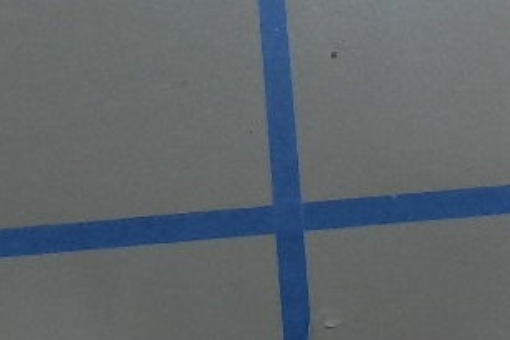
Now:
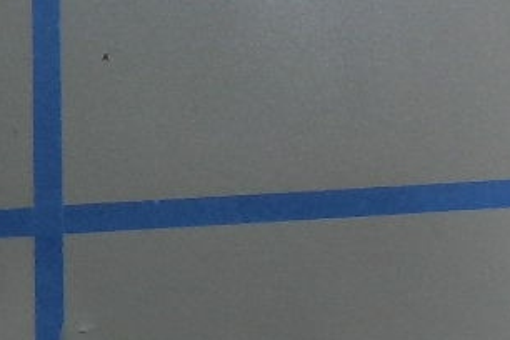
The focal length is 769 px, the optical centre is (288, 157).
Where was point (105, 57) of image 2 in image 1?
[332, 56]
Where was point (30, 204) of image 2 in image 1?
[270, 202]
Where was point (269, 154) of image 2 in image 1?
[503, 145]
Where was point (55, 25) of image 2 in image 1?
[283, 26]
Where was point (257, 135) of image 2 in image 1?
[490, 127]
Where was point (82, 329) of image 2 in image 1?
[329, 325]
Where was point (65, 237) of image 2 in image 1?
[306, 234]
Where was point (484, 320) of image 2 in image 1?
out of view
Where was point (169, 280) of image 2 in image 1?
[411, 274]
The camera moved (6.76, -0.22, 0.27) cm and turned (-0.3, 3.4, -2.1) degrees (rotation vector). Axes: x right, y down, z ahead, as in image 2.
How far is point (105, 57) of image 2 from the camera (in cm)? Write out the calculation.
In image 1: (332, 56)
Lens distortion: small
With the camera's turn undone = (332, 56) rotated by (0.3, -3.4, 2.1) degrees = (290, 53)
Parallax in x = 290 - 105 = 185 px
Pixels from centre = 290 - 288 = 2 px
Depth = (focal length · move right - pixels from centre · move ahead) / parallax = (769 · 6.76 - 2 · 0.27) / 185 = (5198.44 - 0.54) / 185 = 5197.9 / 185 = 28.1 cm
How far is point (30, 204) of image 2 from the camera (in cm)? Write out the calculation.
In image 1: (270, 202)
Lens distortion: small
With the camera's turn undone = (270, 202) rotated by (0.3, -3.4, 2.1) degrees = (223, 197)
Parallax in x = 223 - 30 = 193 px
Pixels from centre = 223 - 288 = -65 px
Depth = (focal length · move right - pixels from centre · move ahead) / parallax = (769 · 6.76 - (-65) · 0.27) / 193 = (5198.44 - (-17.55)) / 193 = 5215.99 / 193 = 27.0 cm
